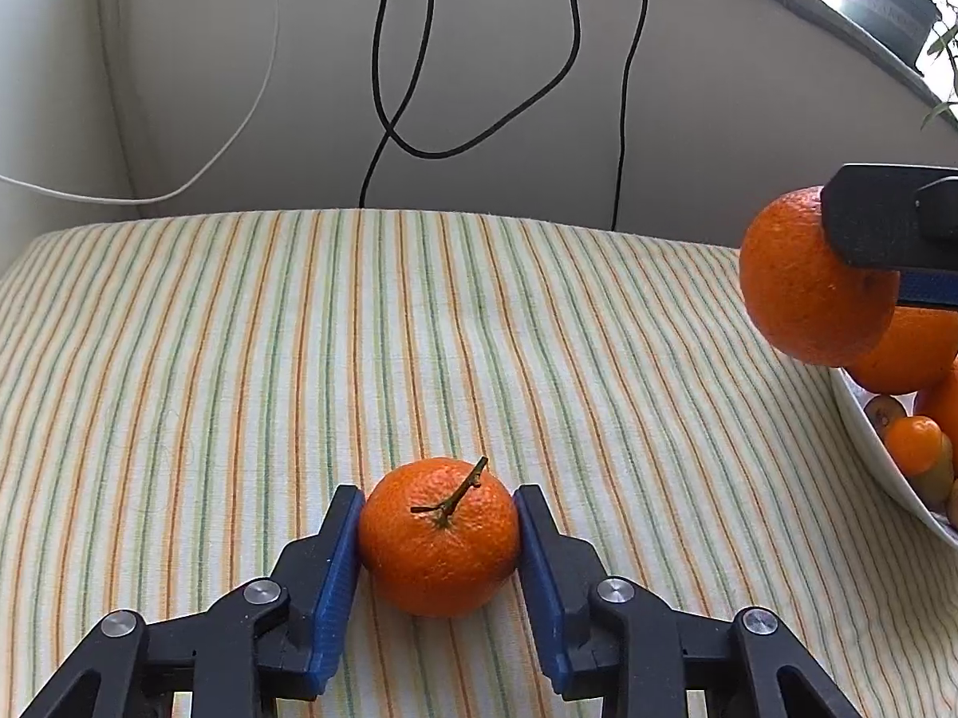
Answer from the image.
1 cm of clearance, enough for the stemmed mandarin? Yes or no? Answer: No
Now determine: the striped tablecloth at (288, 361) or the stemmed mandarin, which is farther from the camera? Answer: The striped tablecloth
